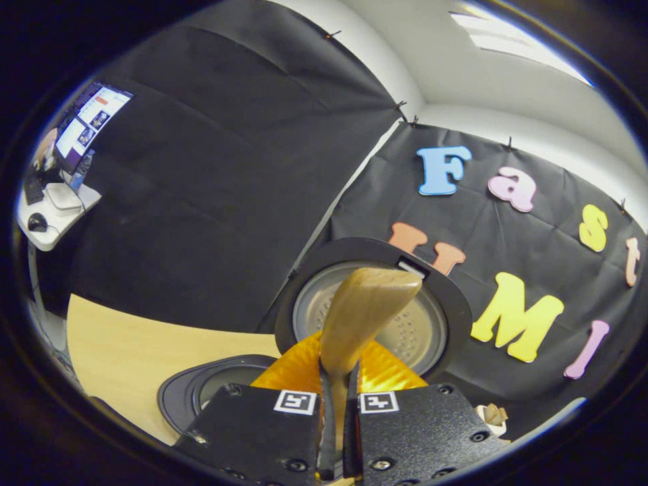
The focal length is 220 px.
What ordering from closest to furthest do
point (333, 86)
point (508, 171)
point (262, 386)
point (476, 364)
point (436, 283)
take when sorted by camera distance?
point (262, 386) < point (436, 283) < point (476, 364) < point (508, 171) < point (333, 86)

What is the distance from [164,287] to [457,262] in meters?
1.260

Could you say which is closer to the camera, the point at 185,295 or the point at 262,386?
the point at 262,386

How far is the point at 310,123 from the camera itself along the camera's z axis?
0.965m

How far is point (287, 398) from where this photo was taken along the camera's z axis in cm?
6.1

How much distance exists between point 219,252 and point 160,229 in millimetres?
304

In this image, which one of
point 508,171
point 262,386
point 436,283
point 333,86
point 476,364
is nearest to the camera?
point 262,386

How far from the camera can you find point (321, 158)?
91.8 cm

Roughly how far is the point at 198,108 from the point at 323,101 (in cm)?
65.0

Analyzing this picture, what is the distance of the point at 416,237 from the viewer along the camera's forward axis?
0.773 m

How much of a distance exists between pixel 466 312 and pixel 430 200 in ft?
2.550

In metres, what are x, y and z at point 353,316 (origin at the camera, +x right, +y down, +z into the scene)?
(0.012, 0.035, 0.085)

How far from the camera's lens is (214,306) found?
2.792ft

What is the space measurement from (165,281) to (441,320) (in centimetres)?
107.3

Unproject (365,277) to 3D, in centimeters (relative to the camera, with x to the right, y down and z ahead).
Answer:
(1.7, 1.6, 8.8)

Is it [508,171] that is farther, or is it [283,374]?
[508,171]

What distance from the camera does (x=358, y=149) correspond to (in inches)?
38.01

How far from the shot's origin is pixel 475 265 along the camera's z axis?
64.9 centimetres

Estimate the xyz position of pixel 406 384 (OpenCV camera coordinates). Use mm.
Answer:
(37, 73, 74)

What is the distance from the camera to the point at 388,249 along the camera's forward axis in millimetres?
205

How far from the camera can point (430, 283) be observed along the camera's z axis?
18.1 cm

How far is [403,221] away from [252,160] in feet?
2.543

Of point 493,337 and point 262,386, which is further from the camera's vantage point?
point 493,337
